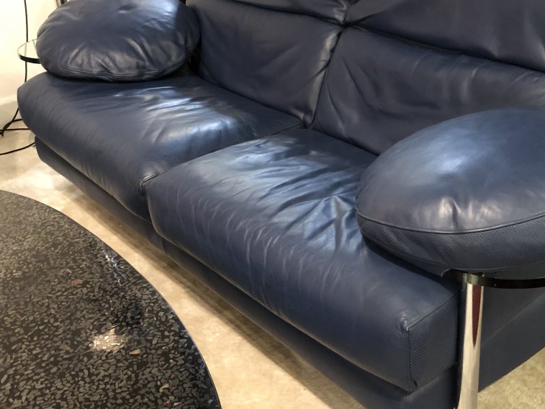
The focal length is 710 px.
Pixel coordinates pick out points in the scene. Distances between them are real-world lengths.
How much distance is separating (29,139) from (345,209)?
6.68 ft

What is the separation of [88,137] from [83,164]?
0.27 feet

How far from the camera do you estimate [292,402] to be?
1567mm

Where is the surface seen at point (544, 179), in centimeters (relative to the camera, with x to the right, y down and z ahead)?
(44, -4, 112)

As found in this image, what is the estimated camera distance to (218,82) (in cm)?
234

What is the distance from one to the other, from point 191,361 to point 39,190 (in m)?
1.71

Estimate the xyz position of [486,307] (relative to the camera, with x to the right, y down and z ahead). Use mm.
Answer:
(386, 185, 1257)

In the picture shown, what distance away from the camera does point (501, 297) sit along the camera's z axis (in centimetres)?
128

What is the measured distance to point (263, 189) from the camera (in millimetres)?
1579

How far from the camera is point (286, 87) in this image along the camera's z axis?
6.84ft

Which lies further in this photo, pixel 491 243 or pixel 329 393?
pixel 329 393

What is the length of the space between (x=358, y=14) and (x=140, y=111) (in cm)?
68

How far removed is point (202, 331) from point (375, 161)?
721 mm

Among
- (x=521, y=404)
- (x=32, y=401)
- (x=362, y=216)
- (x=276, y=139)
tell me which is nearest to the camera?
(x=32, y=401)

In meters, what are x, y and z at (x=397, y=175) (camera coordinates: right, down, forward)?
(0.22, -0.05, 1.22)

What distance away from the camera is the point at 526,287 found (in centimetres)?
113

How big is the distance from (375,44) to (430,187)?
81 centimetres

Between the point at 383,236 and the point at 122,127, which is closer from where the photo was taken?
the point at 383,236

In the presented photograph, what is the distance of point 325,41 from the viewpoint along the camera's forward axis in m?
1.98

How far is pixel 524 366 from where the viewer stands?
63.0 inches

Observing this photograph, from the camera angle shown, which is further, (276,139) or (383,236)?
(276,139)

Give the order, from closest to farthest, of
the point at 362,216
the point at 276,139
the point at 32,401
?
the point at 32,401 < the point at 362,216 < the point at 276,139

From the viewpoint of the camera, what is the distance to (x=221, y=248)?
4.98 ft
